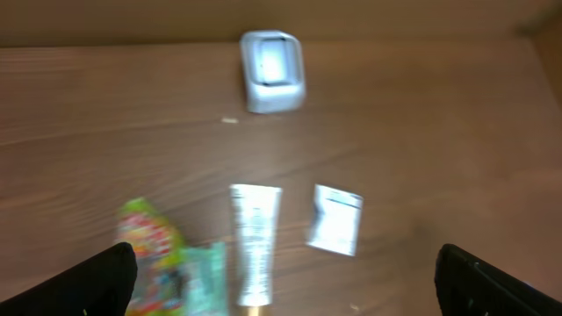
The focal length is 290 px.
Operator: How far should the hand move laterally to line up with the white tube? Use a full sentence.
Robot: The lateral shift required before the jaws line up with the white tube is 1.8 inches left.
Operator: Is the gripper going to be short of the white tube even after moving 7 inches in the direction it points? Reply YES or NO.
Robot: YES
